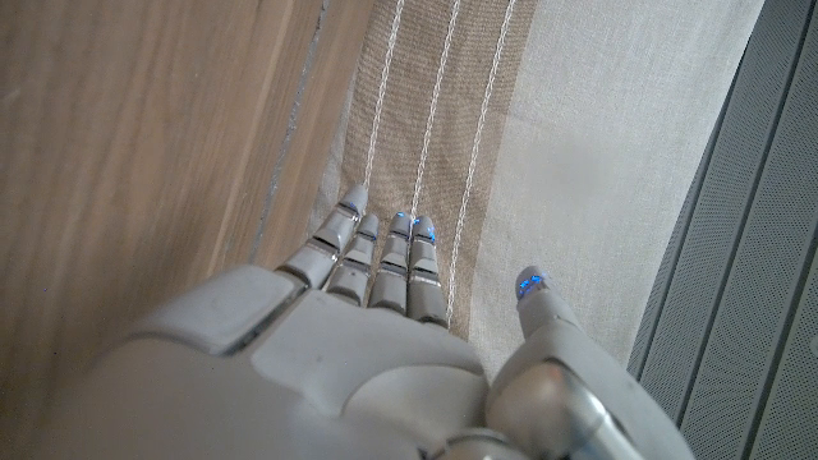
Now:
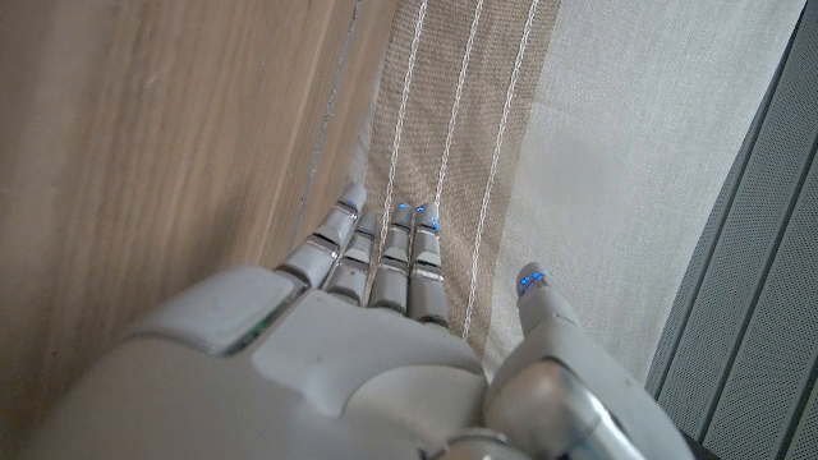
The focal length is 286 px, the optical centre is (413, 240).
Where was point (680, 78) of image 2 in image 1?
[644, 97]
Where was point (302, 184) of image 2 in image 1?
[260, 202]
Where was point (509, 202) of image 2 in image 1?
[485, 215]
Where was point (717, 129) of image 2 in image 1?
[679, 145]
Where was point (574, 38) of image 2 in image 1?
[545, 56]
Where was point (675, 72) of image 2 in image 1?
[639, 90]
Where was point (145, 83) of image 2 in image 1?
[0, 99]
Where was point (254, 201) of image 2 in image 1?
[195, 226]
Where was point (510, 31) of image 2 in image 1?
[483, 46]
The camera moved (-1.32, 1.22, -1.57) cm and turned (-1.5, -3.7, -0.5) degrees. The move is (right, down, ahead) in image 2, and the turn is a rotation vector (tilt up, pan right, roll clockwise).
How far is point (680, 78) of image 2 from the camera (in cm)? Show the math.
Same point in image 1: (644, 97)
Lens distortion: small, but non-square pixels can throw off triangulation
Depth by eye ≈ 61.0 cm
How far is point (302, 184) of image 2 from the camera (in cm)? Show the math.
Same point in image 1: (260, 202)
Lens distortion: small
Without the rotation = (260, 202) rotated by (1.5, 3.7, 0.5) degrees = (283, 194)
Disparity in x = 283 - 302 = -19 px
Pixels from centre = 283 - 413 = -130 px
Depth = (focal length · move right - pixels from centre · move ahead) / disparity = (286 · (-1.32) - (-130) · (-1.57)) / (-19) = (-377.52 - 204.1) / (-19) = -581.62 / (-19) = 30.6 cm
